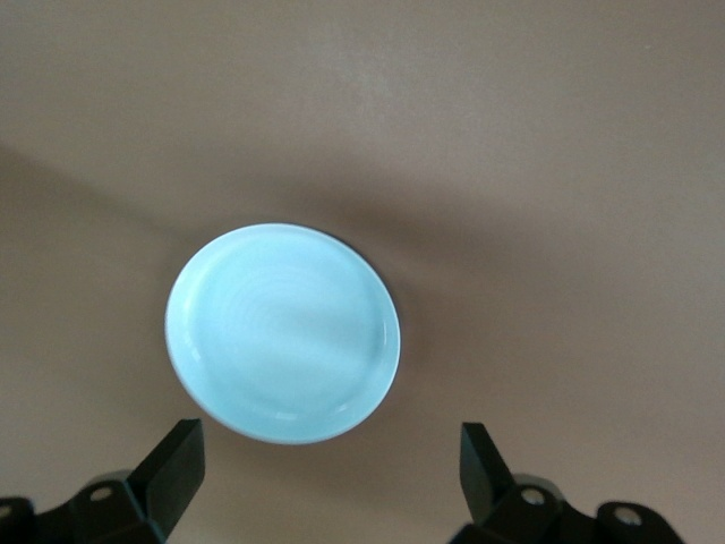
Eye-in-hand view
**Question:** The spot at pixel 450,368 is how far from the camera, in meters? Answer in JSON.
**Answer:** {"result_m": 0.358}

**Question:** What distance separates the spot at pixel 221,256 from the camera, in meters? Answer in JSON.
**Answer:** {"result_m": 0.337}

**Question:** Tell me the distance from the viewpoint to the spot at pixel 281,135. Answer in meters. Answer in JSON.
**Answer:** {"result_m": 0.315}

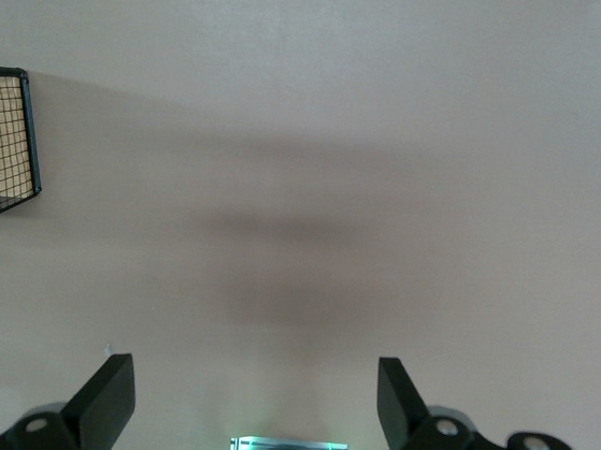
**Question:** The spot at pixel 112,229 is how far from the camera, in meters? Answer in JSON.
**Answer:** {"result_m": 0.561}

**Question:** What distance separates the spot at pixel 131,409 from the camera, in meters? Answer in JSON.
**Answer:** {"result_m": 0.149}

**Question:** Tell me the distance from the viewpoint to the spot at pixel 317,174. Answer in meters. Answer in JSON.
**Answer:** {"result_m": 0.541}

